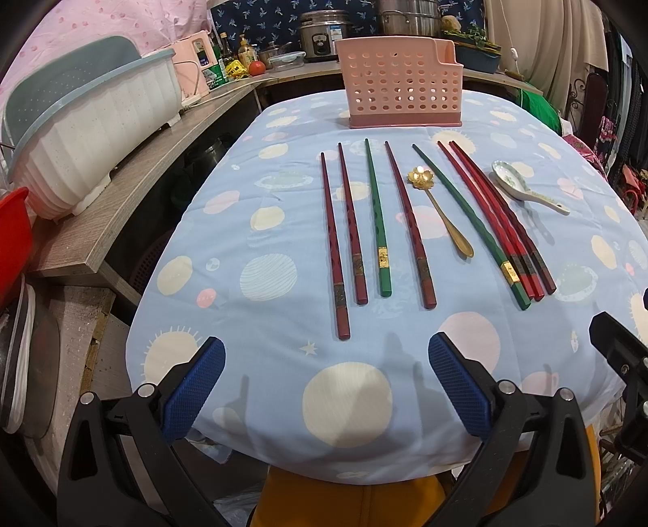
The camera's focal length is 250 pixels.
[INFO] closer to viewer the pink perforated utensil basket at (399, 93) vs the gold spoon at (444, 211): The gold spoon.
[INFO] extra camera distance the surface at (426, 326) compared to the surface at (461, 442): 5.0cm.
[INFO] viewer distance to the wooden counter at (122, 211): 20.5cm.
